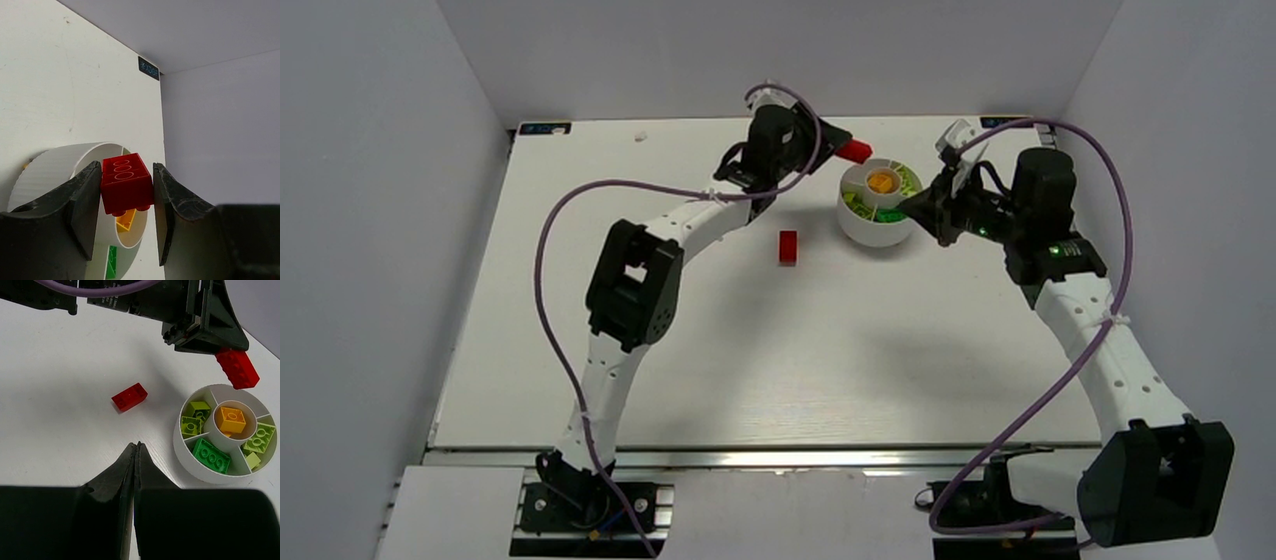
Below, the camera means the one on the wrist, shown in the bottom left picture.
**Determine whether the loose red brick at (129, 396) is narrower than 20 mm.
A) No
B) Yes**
A) No

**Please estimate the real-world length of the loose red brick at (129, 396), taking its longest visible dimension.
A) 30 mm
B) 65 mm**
B) 65 mm

